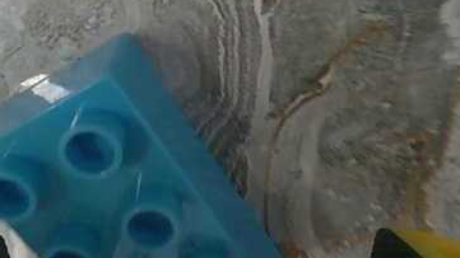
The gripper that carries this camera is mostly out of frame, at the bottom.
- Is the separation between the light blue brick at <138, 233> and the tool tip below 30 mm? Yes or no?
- yes
